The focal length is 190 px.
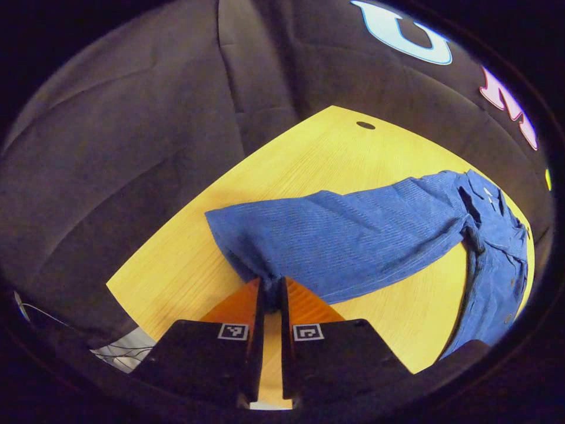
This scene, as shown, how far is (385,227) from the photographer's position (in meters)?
0.189

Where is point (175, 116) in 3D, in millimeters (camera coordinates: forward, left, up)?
(424, 312, 328)

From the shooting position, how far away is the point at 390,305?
13.4 centimetres

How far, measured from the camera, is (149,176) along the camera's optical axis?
45.5 centimetres

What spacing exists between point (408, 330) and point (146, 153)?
67.5 cm

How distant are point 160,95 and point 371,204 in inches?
23.23

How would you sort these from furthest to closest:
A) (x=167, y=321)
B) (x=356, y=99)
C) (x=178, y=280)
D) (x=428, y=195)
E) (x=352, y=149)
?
(x=356, y=99) > (x=352, y=149) > (x=428, y=195) > (x=178, y=280) > (x=167, y=321)

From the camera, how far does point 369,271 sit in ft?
0.502

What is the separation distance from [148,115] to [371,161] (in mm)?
569

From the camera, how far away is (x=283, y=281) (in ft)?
0.419

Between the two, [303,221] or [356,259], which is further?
[303,221]

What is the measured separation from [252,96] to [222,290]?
0.698 m

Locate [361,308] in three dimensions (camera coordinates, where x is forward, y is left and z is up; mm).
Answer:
(133, -71, -94)

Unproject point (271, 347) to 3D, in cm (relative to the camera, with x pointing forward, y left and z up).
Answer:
(10.5, 0.7, -11.4)

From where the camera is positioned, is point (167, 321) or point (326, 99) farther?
point (326, 99)

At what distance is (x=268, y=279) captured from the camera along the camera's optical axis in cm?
14.0

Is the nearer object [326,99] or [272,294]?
[272,294]

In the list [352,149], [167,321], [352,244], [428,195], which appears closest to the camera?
[167,321]

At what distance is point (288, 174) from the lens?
0.260 meters

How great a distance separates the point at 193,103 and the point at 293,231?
55.8cm

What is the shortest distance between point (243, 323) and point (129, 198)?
1.876ft

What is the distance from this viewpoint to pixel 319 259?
0.160m

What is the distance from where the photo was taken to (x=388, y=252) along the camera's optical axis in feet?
0.547
